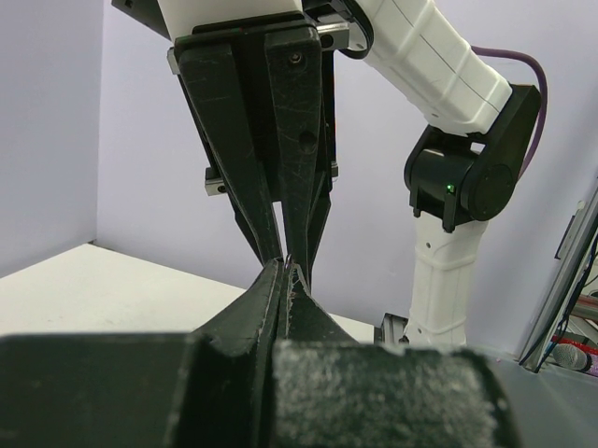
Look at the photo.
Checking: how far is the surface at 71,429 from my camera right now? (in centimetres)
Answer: 2.9 cm
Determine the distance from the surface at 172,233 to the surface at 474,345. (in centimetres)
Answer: 72.5 cm
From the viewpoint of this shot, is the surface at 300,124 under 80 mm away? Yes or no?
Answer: no
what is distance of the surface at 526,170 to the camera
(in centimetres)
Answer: 68.6 cm
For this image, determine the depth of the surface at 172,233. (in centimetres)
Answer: 87.7 cm
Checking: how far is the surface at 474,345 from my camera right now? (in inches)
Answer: 30.8 in
